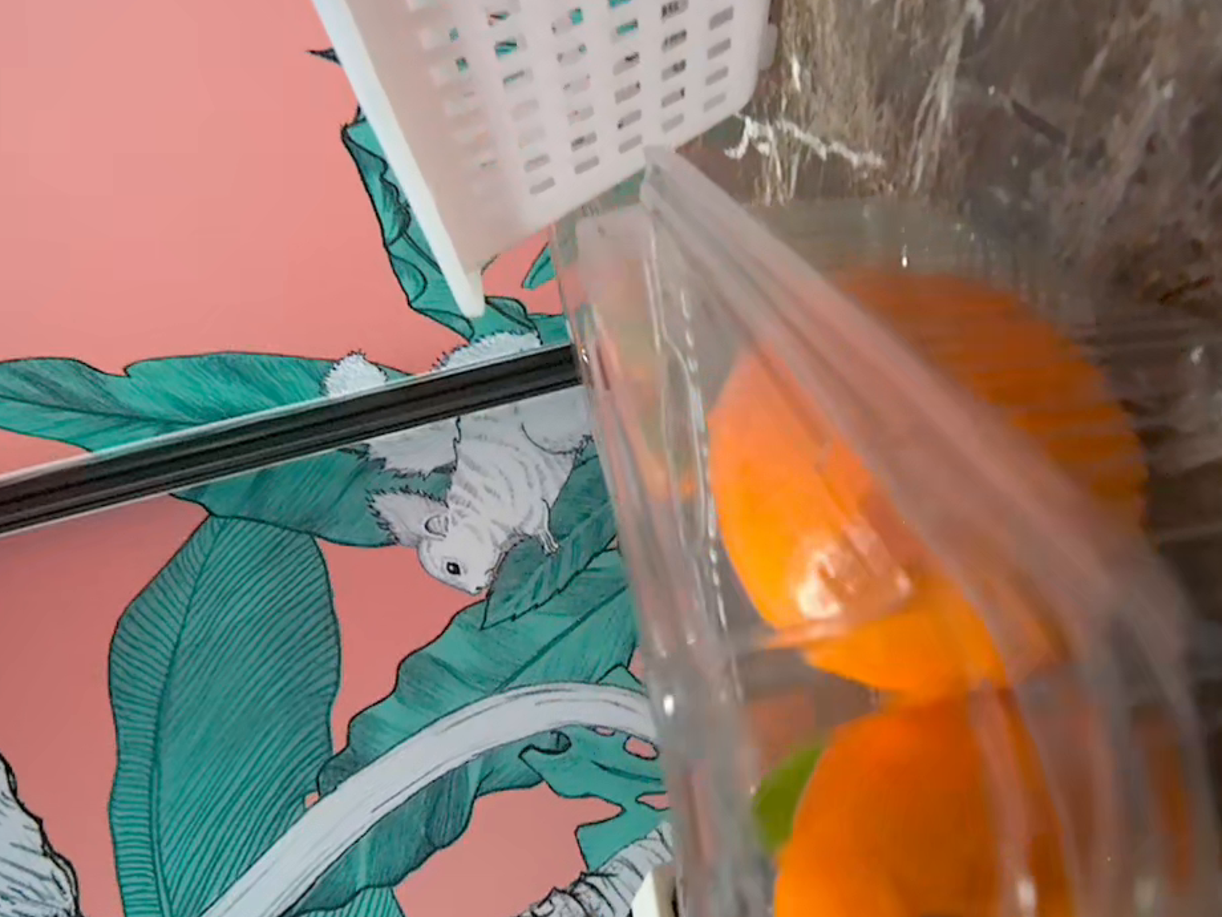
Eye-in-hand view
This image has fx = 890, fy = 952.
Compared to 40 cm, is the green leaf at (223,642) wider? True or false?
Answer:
False
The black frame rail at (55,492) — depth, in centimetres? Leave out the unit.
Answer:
80
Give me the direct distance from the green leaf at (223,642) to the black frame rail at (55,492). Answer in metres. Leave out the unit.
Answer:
0.20
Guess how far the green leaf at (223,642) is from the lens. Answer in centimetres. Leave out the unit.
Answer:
78
